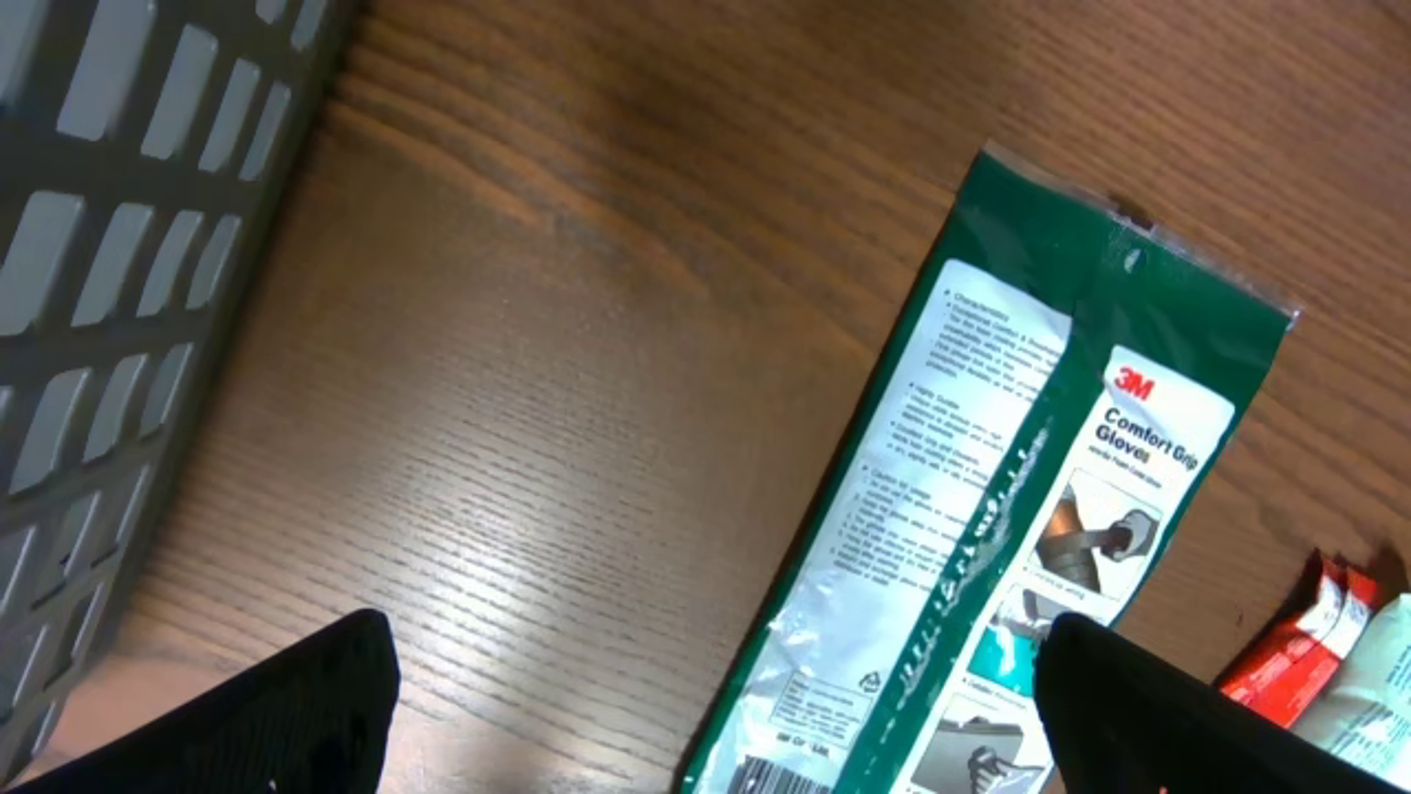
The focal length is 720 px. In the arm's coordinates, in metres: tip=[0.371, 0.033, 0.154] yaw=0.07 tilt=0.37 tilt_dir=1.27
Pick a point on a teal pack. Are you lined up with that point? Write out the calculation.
Teal pack: pixel (1081, 351)
Where the gripper would land: (645, 444)
Gap right in the image ≈ 0.155 m
Gap up in the image ≈ 0.034 m
Image right, in the arm's axes = (cos(yaw), sin(yaw)) = (cos(0.07), sin(0.07)) = (0.998, 0.070)
Image up, in the arm's axes = (-sin(yaw), cos(yaw)) = (-0.070, 0.998)
Move = gap right × image right + gap up × image up = 0.155 × (0.998, 0.070) + 0.034 × (-0.070, 0.998) = (0.152, 0.045) m
Target = tip + move = (0.371, 0.033) + (0.152, 0.045) = (0.523, 0.078) m
Distance to move = √(0.152² + 0.045²) = 0.159 m
Lined up (within 0.02 m)? 0.159 ≥ 0.02, so no
